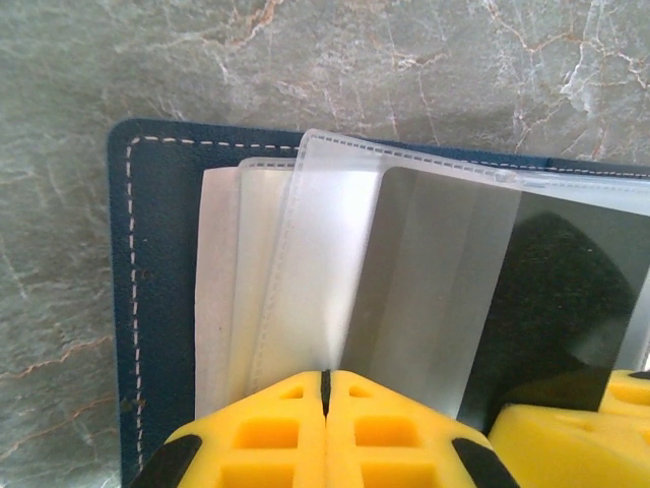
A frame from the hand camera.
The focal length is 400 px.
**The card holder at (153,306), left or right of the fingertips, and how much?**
left: 3.3 centimeters

